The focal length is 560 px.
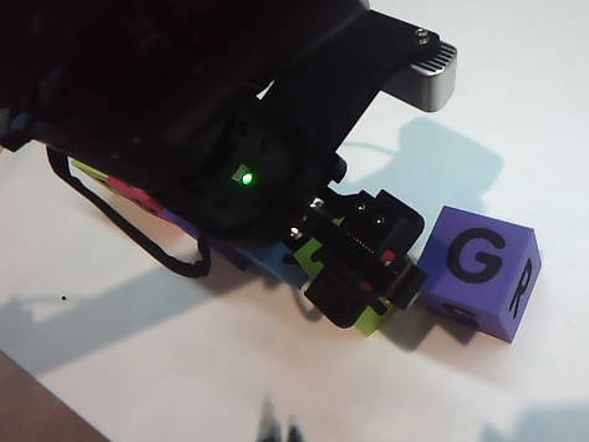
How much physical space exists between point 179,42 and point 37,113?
0.046 m

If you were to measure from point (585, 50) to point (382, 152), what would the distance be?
15.2cm

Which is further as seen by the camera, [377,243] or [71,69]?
[377,243]

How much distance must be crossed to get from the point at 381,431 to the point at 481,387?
0.201 ft

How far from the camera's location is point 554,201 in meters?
0.335

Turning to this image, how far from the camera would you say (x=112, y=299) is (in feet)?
1.499

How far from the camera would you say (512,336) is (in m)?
0.305

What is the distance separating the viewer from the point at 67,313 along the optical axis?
18.53 inches

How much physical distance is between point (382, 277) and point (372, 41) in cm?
9.3

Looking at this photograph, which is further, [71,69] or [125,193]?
[125,193]

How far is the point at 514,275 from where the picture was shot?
27.6cm

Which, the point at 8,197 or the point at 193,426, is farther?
the point at 8,197

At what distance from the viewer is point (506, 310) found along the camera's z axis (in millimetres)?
280

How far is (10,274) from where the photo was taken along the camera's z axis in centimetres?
52.3

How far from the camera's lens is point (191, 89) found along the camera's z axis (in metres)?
0.166

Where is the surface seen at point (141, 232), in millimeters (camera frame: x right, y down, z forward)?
(-124, 9, 470)

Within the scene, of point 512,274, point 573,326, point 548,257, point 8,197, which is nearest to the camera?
point 512,274

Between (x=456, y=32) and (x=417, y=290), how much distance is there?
283 mm

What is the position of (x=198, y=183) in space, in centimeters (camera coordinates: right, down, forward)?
(-3.4, -1.3, 20.7)

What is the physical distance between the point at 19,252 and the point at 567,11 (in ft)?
1.626

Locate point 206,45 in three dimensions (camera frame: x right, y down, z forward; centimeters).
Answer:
(-2.4, -4.8, 15.6)

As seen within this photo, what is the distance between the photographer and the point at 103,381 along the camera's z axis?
0.423 meters

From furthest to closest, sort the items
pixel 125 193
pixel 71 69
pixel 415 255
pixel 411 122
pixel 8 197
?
pixel 8 197, pixel 125 193, pixel 411 122, pixel 415 255, pixel 71 69
